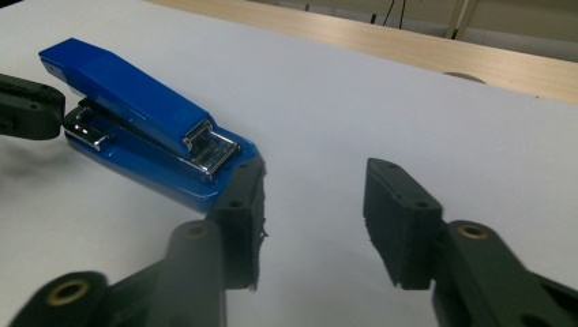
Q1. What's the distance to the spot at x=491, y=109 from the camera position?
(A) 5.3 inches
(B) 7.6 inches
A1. B

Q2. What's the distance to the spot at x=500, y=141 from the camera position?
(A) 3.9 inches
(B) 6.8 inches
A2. B

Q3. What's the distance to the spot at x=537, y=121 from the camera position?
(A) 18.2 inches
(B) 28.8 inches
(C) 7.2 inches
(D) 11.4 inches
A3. C

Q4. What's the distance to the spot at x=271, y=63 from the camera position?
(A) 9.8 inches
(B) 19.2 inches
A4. A

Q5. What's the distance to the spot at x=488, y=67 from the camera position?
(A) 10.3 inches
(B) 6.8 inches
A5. A

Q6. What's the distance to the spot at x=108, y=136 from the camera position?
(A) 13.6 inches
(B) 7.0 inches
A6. B

